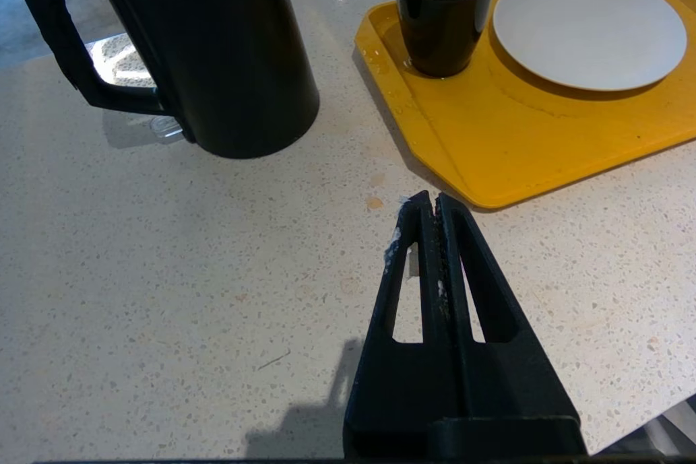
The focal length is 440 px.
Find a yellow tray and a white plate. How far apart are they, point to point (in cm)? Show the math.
Yellow tray: pixel (513, 135), depth ≈ 41.9 cm
White plate: pixel (591, 31), depth ≈ 47.4 cm
Gap in the image plane ≈ 16.1 cm
Depth gap = 47.4 - 41.9 = 5.5 cm
Straight-line distance = √(gap in the image plane² + depth gap²) = √(16.1² + 5.5²) = 17.0 cm
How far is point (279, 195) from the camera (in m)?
0.393
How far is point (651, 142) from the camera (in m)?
0.398
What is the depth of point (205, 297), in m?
0.346
